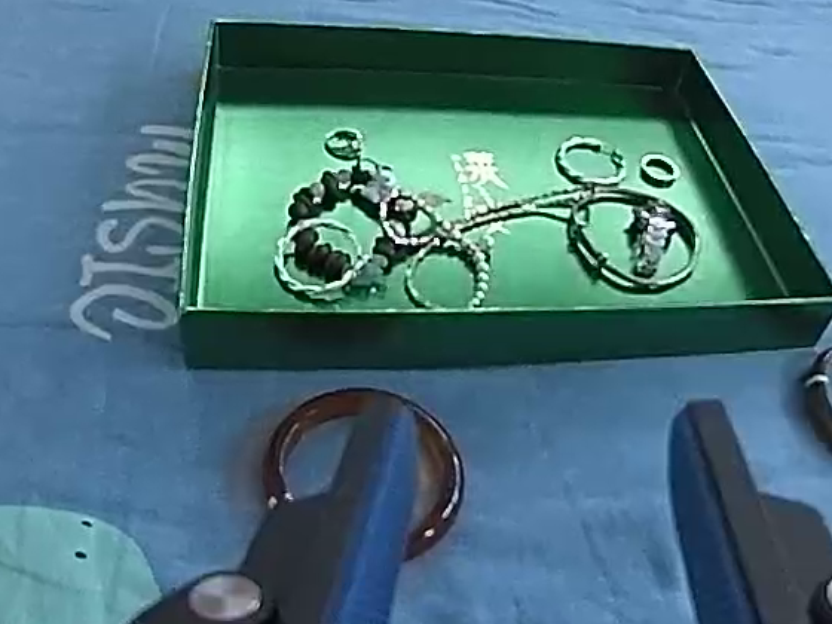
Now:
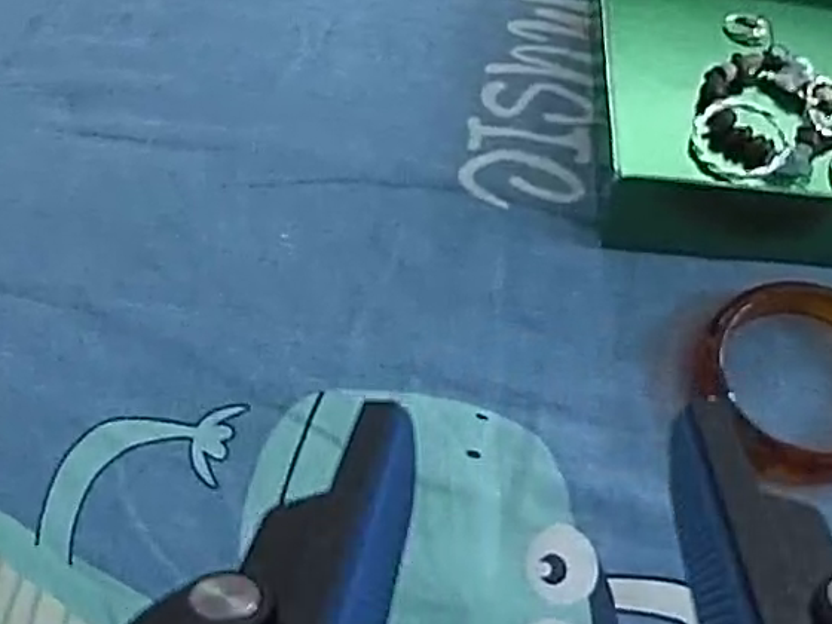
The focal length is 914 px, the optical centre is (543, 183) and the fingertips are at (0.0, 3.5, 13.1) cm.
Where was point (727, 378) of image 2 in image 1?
[286, 480]
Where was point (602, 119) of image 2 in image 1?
[193, 251]
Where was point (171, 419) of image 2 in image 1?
out of view
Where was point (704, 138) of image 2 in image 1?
[288, 257]
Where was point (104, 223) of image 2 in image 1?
out of view
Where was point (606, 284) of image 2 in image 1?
[191, 402]
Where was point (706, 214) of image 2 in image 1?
[278, 333]
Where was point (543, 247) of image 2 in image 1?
[138, 372]
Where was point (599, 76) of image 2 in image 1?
[192, 212]
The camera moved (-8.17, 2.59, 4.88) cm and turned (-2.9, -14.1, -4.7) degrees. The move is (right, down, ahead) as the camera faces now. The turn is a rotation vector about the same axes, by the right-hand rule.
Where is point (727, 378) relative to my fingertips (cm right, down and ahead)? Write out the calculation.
Match in image 1: (286, 480)
Lens distortion: too large to triangulate
Depth by eye ≈ 29.4 cm
Right of the camera ≈ 6.1 cm
Down from the camera ≈ 6.5 cm
From the fingertips = (right, down, depth) - fingertips = (6.1, 6.5, 29.4) - (0.0, 3.5, 13.1) = (6.1, 3.0, 16.3) cm
Would closing now pinch that exact spot? no
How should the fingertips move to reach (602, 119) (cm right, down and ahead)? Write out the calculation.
Match in image 1: (193, 251)
Lens distortion: too large to triangulate
Depth by eye ≈ 35.1 cm
Right of the camera = (x - centre x) · depth / focal length = (602 - 543) · 35.1 / 914 = 2.3 cm
Down from the camera = (y - centre y) · depth / focal length = (119 - 183) · 35.1 / 914 = -2.5 cm
From the fingertips = (right, down, depth) - fingertips = (2.3, -2.5, 35.1) - (0.0, 3.5, 13.1) = (2.3, -6.0, 22.0) cm
Would closing now pinch that exact spot? no
